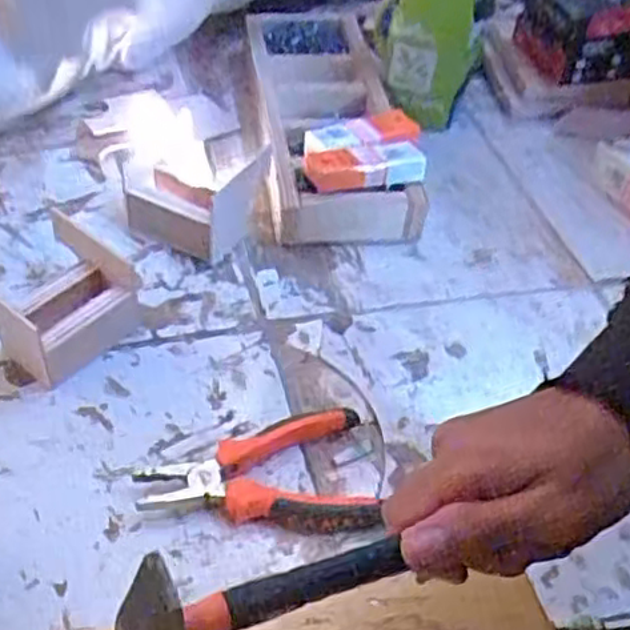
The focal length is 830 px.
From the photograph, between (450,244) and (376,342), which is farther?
(450,244)

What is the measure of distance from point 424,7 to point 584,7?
189 mm

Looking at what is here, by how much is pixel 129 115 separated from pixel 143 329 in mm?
313

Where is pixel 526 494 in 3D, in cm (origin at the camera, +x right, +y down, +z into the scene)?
(7.9, 6.8, 31.8)

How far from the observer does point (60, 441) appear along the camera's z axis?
23.45 inches

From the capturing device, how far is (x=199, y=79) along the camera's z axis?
97.0 cm

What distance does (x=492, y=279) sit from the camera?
77.3 centimetres

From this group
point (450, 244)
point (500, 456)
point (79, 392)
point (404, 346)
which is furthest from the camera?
point (450, 244)

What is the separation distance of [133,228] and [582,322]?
399 mm

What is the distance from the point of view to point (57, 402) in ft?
2.027

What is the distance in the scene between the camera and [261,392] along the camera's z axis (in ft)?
2.130

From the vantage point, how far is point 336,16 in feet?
3.524

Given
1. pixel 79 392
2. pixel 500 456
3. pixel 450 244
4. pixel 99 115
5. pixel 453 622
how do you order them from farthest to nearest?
pixel 99 115 → pixel 450 244 → pixel 79 392 → pixel 453 622 → pixel 500 456

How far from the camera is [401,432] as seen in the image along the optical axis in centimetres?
63.9

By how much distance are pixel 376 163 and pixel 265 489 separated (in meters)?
0.340

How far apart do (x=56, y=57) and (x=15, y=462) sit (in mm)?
412

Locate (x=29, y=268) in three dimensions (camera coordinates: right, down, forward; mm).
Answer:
(-252, -41, 721)

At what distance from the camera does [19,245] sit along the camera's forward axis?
2.452ft

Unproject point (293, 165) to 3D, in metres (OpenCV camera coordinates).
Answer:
(-0.022, -0.137, 0.796)

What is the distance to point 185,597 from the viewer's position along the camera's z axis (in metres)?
0.526

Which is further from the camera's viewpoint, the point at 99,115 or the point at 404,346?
the point at 99,115

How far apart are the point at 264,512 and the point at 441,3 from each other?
1.896 feet

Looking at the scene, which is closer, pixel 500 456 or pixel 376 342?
pixel 500 456
